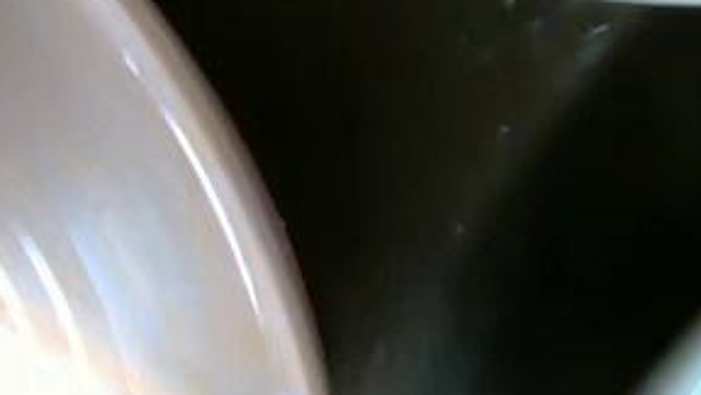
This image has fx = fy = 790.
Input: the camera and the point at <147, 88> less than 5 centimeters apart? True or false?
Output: false
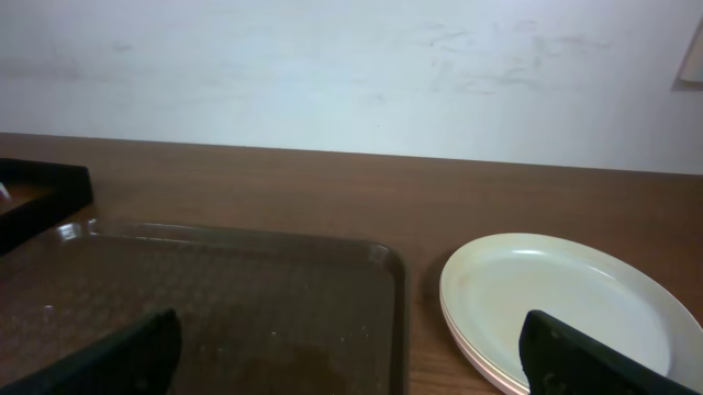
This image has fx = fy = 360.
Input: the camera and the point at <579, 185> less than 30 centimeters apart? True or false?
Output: false
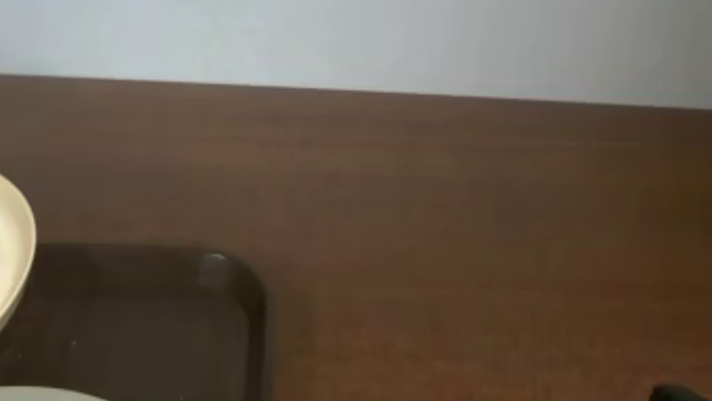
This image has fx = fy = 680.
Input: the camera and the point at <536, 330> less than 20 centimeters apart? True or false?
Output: false
